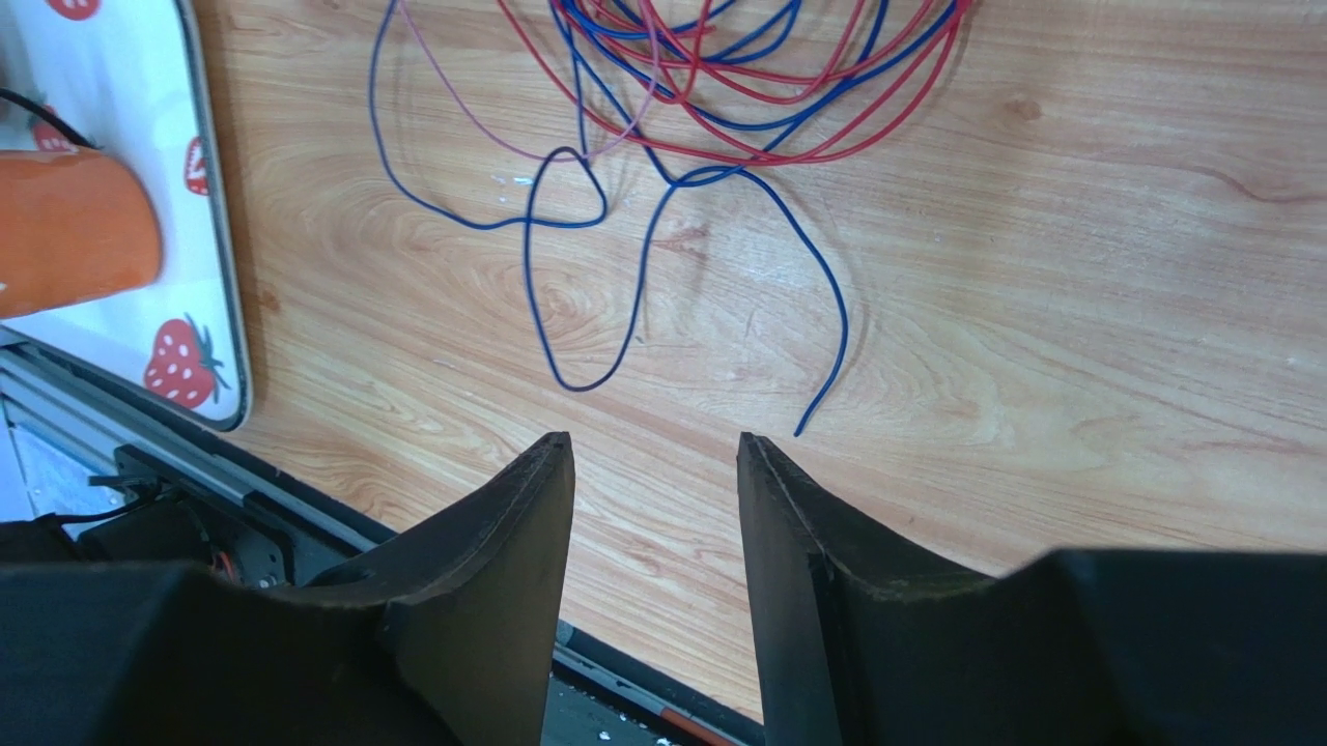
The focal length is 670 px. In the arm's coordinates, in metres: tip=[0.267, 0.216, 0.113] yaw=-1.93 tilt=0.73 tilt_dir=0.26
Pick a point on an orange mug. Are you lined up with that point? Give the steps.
Orange mug: pixel (80, 234)
Going straight down, the gripper lands at: (789, 341)
Offset right in the picture ≈ -0.386 m
Offset up in the picture ≈ 0.026 m
Picture right, in the arm's axes = (cos(yaw), sin(yaw)) = (cos(-1.93), sin(-1.93)) = (-0.352, -0.936)
Picture up, in the arm's axes = (-sin(yaw), cos(yaw)) = (0.936, -0.352)
Move = offset right × picture right + offset up × picture up = -0.386 × (-0.352, -0.936) + 0.026 × (0.936, -0.352) = (0.160, 0.352) m
Target = tip + move = (0.267, 0.216) + (0.160, 0.352) = (0.427, 0.568) m
Distance to move = √(0.160² + 0.352²) = 0.387 m
Lined up (within 0.02 m)? 0.387 ≥ 0.02, so no
